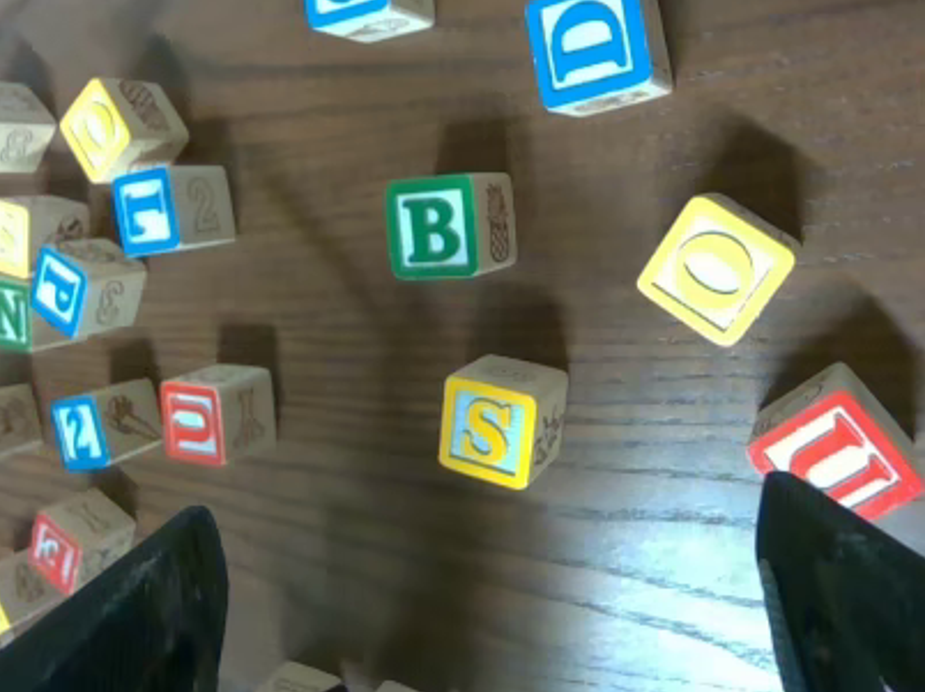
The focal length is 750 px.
Sweeping upward from the bottom border of the picture, would the yellow block seen at column 721, row 265 be reached before the red-faced block seen at column 829, row 437? Return JSON. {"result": "no"}
Seen through the front of a slide of this image, which side holds the red-faced block seen at column 829, row 437, right or left? Return JSON. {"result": "right"}
To keep clear of the red-faced block seen at column 829, row 437, should the operator jog the gripper to the left or right, as seen in the camera image? Return JSON. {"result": "left"}
On a centred gripper, which side is a bumper pad against the yellow block seen at column 721, row 265 least needed, right or left? Return JSON. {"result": "left"}
